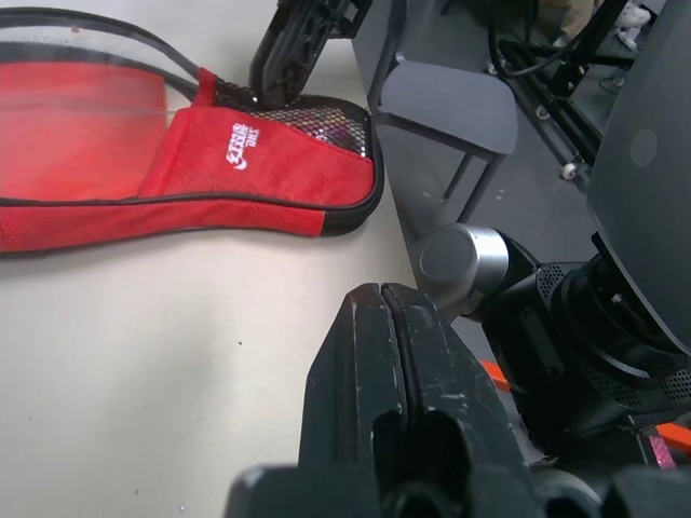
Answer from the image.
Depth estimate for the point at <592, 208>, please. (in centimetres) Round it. 26cm
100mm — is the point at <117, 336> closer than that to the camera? no
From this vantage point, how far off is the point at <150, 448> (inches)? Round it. 7in
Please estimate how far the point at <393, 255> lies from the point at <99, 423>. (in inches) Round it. 7in
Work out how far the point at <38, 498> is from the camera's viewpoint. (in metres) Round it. 0.15m
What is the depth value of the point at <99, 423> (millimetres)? 169mm
